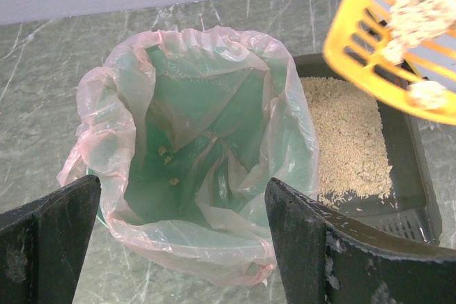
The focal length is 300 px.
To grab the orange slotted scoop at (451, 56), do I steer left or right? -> right
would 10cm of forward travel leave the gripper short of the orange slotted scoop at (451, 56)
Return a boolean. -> false
